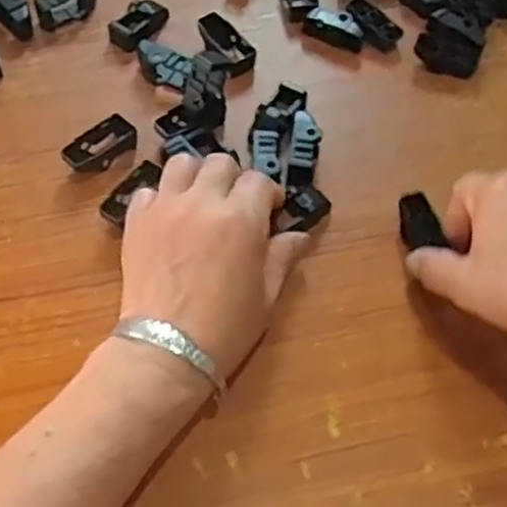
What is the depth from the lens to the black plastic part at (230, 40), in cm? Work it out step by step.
Edges: (199, 18), (250, 70)
True span across the view ~ 5.3 cm
Span in the image = sqrt((250 - 199)**2 + (70 - 18)**2) = 73 px
Focal length ~ 750 px
Depth = focal length * true span / span in the image = 750 * 5.3 / 73 = 54.5 cm
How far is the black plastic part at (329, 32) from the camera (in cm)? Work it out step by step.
Edges: (303, 21), (363, 40)
True span across the view ~ 4.7 cm
Span in the image = sqrt((363 - 303)**2 + (40 - 21)**2) = 63 px
Depth = focal length * true span / span in the image = 750 * 4.7 / 63 = 56.0 cm
